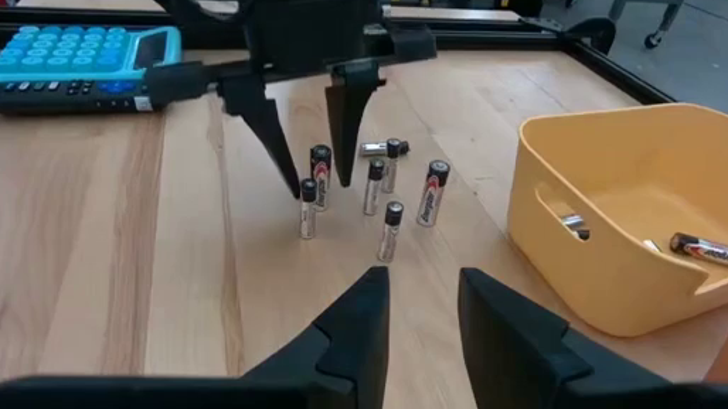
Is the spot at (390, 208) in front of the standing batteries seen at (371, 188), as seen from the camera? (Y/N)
Y
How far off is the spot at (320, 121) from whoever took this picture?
The depth of the spot at (320, 121) is 43.1 cm.
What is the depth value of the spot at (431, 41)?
Looking through the camera, the spot at (431, 41) is about 29.9 cm away.
